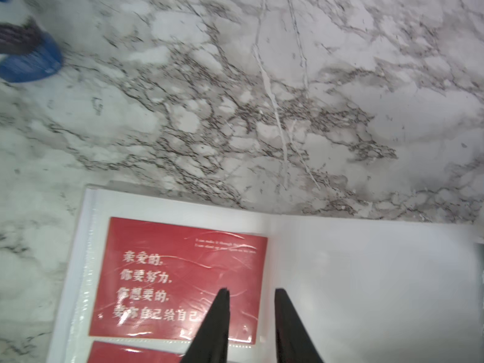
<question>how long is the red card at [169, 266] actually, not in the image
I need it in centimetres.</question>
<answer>13.9 cm</answer>
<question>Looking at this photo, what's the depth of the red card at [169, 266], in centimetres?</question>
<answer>18.2 cm</answer>
